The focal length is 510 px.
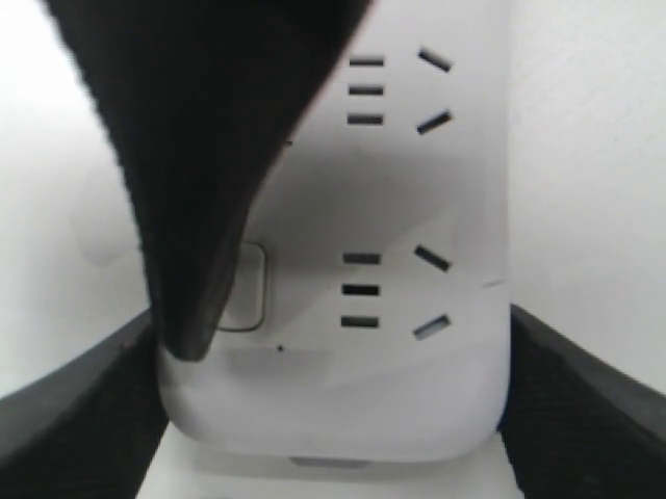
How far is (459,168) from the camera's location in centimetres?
10.1

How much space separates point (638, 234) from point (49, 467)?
13.4 centimetres

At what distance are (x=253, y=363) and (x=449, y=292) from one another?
3.9 cm

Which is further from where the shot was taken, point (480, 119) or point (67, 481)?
point (480, 119)

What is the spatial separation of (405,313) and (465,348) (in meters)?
0.013

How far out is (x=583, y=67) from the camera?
0.137m

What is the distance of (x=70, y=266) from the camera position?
0.430 ft

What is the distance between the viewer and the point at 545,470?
88 millimetres

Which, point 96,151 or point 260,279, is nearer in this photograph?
point 260,279

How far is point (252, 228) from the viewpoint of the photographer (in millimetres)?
100

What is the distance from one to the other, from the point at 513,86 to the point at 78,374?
12.0 centimetres

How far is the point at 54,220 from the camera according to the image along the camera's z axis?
0.133m

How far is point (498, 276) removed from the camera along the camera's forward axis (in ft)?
0.323

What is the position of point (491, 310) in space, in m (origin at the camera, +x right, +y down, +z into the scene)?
(0.030, 0.016, 0.097)

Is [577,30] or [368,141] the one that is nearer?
[368,141]

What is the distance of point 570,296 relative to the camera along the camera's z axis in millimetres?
129

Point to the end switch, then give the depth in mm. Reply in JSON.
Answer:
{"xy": [248, 296], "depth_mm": 98}

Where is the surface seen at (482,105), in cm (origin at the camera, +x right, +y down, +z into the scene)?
(3.0, -2.4, 10.3)
